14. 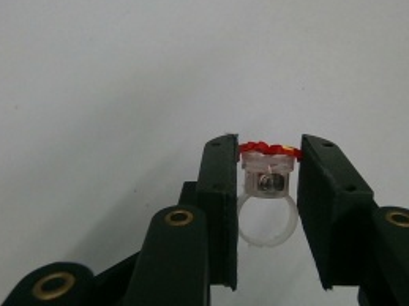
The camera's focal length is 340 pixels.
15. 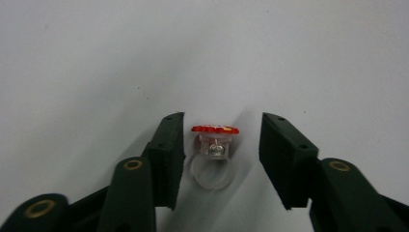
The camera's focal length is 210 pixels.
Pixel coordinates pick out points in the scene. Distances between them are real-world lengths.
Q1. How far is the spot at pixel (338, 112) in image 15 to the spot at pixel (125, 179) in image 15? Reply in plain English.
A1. 13.6 centimeters or so.

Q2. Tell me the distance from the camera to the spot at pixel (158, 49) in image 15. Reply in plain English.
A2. Approximately 13.6 centimeters.

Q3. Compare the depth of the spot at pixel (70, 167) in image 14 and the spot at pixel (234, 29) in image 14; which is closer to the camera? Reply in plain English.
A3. Pretty sure it's the spot at pixel (70, 167) in image 14.

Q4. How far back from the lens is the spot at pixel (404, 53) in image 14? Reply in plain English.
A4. 20.7 centimeters from the camera.

